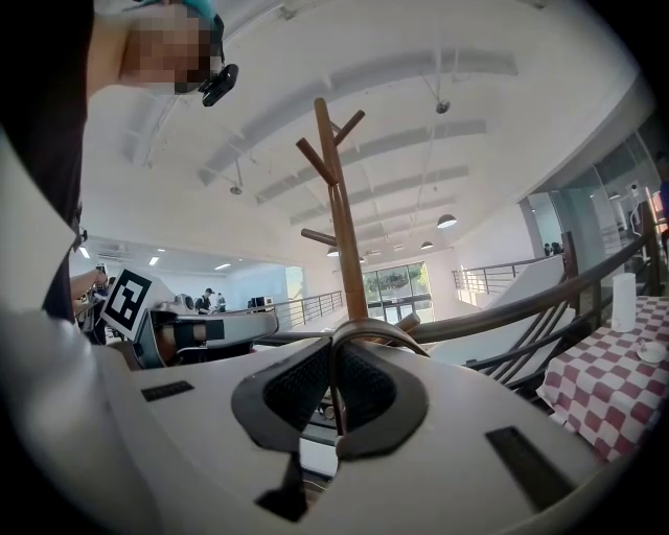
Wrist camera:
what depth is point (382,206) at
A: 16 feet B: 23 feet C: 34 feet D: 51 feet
A

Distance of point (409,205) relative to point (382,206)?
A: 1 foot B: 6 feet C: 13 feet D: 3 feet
D

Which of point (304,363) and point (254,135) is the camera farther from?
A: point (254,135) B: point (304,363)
A

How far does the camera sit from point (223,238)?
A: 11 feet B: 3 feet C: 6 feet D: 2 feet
A

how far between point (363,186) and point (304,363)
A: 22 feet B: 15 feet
B

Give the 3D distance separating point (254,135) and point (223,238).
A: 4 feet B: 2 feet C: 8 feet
C

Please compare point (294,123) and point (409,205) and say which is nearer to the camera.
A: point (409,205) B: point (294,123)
B

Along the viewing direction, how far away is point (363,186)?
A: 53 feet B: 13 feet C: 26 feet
B

